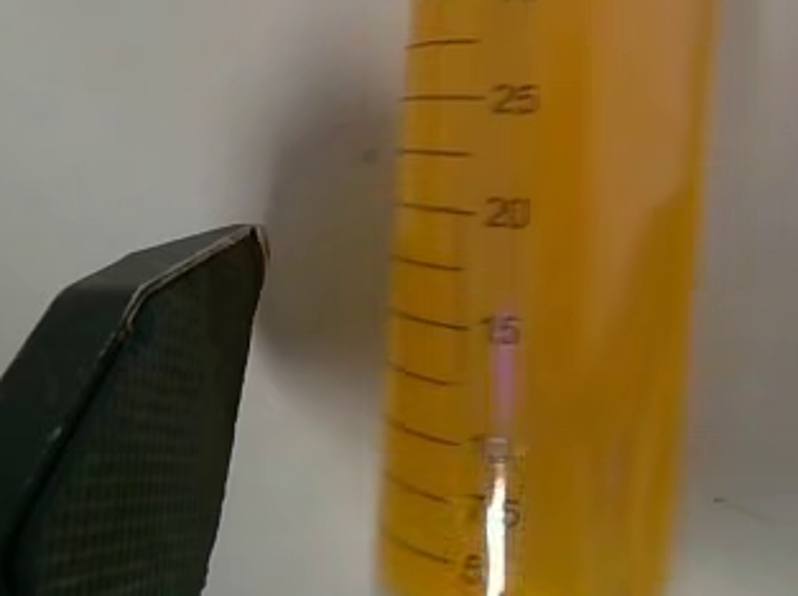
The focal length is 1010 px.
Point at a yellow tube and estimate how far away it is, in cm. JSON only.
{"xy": [551, 120], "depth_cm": 8.8}
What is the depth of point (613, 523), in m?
0.092
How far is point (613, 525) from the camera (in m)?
0.092
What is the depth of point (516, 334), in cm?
8.9
